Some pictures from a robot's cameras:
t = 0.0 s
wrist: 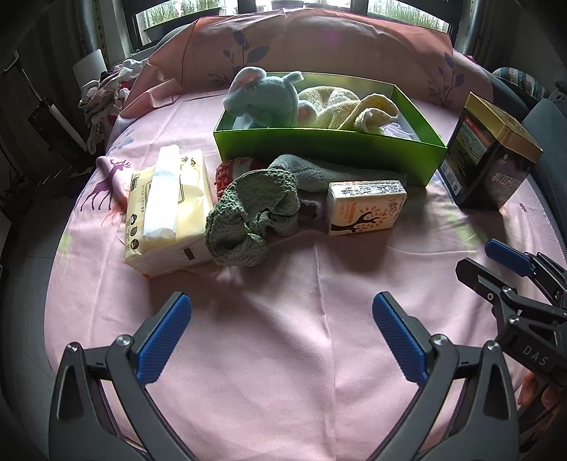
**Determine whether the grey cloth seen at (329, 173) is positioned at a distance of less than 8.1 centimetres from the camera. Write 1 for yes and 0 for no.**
0

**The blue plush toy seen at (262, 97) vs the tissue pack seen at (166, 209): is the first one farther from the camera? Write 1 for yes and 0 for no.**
1

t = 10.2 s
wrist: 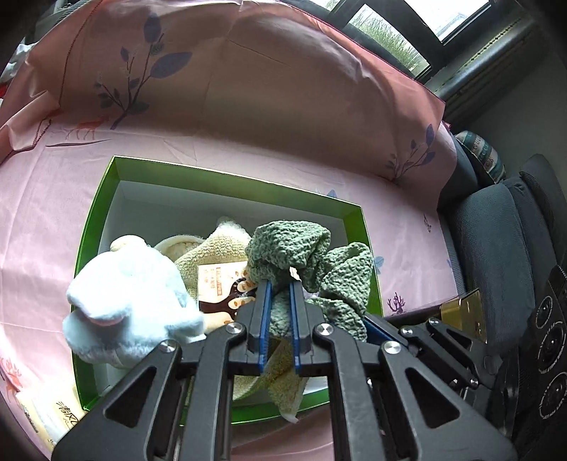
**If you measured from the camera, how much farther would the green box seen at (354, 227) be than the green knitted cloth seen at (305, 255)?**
I'd say 14.3 centimetres.

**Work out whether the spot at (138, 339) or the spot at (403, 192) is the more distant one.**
The spot at (403, 192), I'd say.

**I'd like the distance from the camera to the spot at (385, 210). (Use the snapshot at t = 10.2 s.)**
It's roughly 41.3 centimetres from the lens.

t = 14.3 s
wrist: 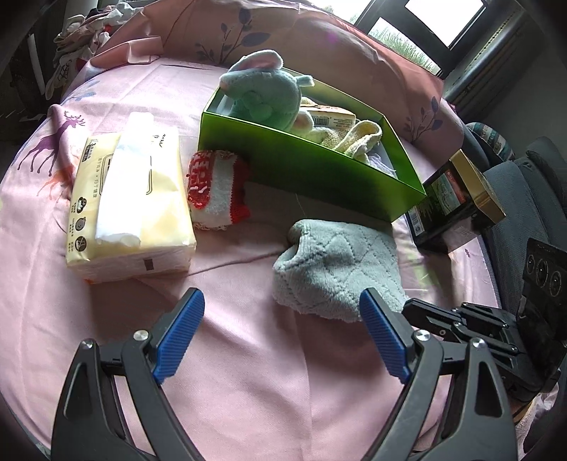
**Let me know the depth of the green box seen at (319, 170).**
Estimated at 21.0 centimetres.

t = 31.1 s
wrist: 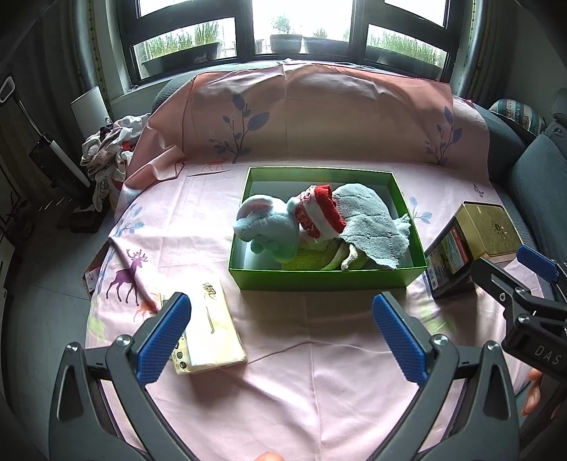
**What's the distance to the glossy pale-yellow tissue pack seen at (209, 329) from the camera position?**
Close to 22.9 centimetres.

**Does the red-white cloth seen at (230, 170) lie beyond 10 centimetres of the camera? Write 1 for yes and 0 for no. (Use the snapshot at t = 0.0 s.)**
1

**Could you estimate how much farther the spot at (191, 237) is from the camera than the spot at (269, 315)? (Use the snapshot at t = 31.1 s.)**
Around 7.4 centimetres, I think.

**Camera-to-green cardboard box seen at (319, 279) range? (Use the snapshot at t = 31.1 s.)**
The green cardboard box seen at (319, 279) sits about 27.3 centimetres away.

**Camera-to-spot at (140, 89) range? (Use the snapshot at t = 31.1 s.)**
Estimated at 74.5 centimetres.

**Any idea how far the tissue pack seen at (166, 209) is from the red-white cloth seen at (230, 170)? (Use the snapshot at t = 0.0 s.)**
It's about 8.1 centimetres.

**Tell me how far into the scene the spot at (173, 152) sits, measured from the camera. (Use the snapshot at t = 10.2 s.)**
It's roughly 24.6 centimetres from the lens.

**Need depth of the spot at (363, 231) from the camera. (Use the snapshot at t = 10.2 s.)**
Looks like 24.2 centimetres.

